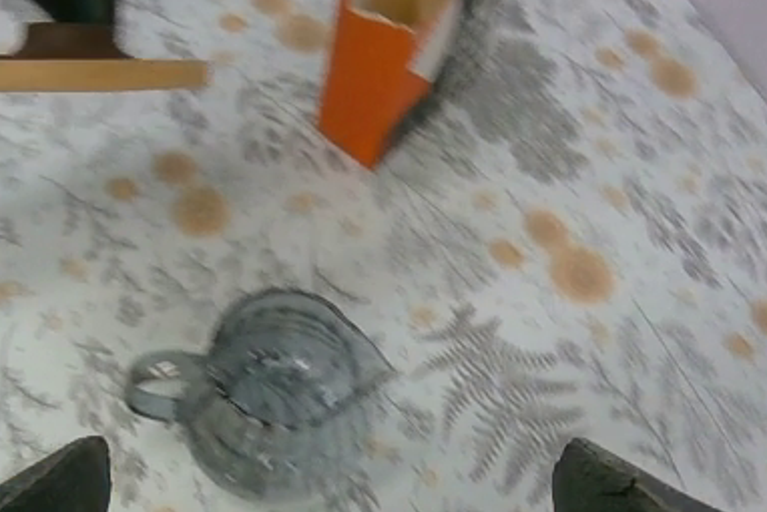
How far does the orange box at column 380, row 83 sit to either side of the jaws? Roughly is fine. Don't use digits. Three centimetres to the right.
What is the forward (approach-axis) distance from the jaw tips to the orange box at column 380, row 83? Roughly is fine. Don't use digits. Thirty-six centimetres.
